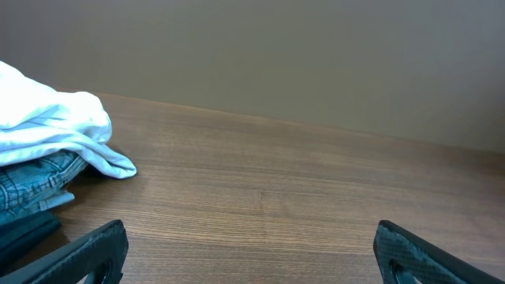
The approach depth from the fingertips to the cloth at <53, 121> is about 6.8 inches.
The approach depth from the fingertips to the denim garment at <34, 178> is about 5.2 inches.
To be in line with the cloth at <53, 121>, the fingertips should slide 8.1 inches left.
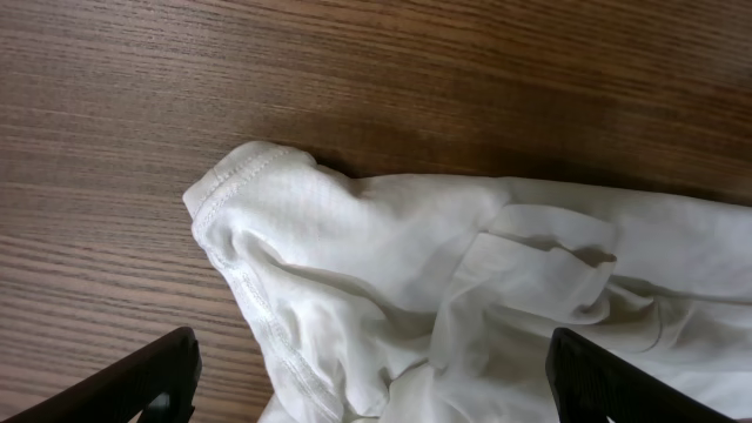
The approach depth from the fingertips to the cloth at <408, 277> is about 3.3 inches.
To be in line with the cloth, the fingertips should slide 0.6 inches right.
